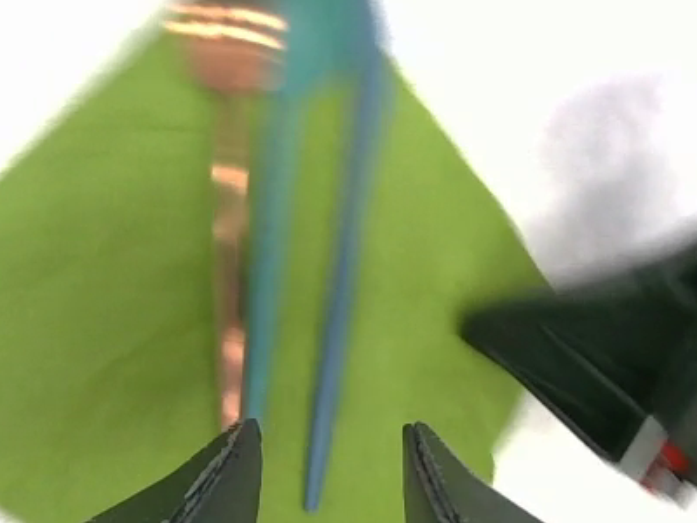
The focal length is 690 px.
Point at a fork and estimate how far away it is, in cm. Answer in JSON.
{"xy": [230, 35], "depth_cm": 21.4}
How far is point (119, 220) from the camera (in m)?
0.209
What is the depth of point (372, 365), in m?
0.257
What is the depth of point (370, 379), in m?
0.258
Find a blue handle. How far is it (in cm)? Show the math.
Position in the image: (370, 86)
Opposite edges: (321, 493), (373, 15)
Size in pixels = sqrt((373 - 321)^2 + (493 - 15)^2) = 481 px
Actual size ≈ 17.1 cm
Depth = focal length * actual size / size in pixels = 690 * 17.1 / 481 = 24.5 cm
